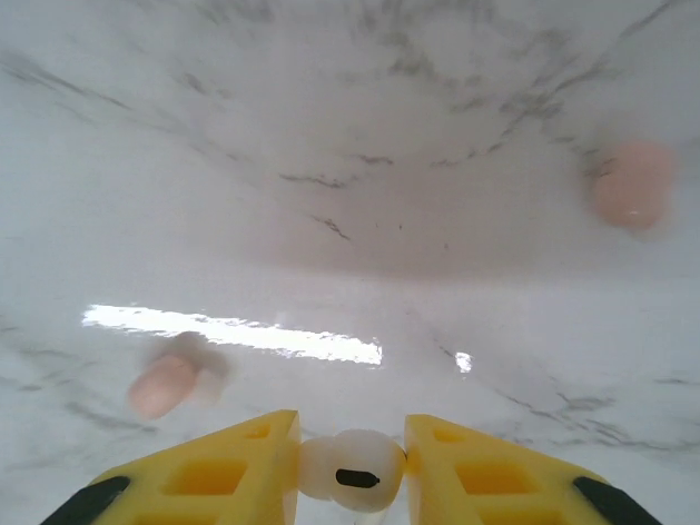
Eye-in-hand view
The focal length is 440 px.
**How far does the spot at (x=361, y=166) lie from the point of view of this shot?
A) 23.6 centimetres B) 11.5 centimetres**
B) 11.5 centimetres

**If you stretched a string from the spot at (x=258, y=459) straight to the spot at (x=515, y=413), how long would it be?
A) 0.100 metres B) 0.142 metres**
A) 0.100 metres

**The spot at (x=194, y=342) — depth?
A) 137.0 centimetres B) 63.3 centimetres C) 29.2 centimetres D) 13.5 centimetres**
D) 13.5 centimetres

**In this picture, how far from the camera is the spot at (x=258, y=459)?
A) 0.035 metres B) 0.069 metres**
B) 0.069 metres

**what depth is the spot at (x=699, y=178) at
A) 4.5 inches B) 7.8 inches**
A) 4.5 inches

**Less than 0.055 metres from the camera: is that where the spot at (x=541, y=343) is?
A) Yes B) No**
B) No

